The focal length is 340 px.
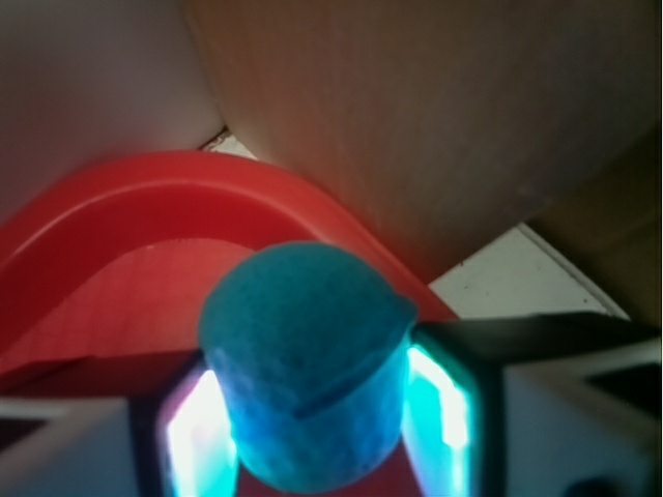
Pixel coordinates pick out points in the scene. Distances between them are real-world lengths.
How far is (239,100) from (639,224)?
0.320 feet

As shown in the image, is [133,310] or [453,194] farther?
[133,310]

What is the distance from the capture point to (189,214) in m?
0.086

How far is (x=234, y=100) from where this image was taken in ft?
0.279

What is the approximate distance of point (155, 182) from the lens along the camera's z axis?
0.081 m

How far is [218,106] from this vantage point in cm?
9.8

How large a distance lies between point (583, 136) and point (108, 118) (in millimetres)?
94

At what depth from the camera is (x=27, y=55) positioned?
0.197 ft

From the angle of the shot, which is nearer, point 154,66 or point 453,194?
point 453,194

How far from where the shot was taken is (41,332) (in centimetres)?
8.2

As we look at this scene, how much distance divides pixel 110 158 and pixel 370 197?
7.0cm

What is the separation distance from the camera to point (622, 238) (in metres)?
0.076

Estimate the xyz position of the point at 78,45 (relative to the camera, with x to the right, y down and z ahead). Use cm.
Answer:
(-4.9, -4.4, 6.5)

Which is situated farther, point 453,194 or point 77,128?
point 77,128

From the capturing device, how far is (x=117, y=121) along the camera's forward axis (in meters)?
0.083

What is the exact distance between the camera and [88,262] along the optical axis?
0.085 metres

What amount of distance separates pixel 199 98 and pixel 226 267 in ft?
0.156

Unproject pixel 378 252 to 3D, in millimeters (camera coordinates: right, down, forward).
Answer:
(13, 0, 72)

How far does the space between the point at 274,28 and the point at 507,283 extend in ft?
0.271

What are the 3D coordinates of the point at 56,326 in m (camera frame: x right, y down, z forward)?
(-0.066, 0.019, 0.083)
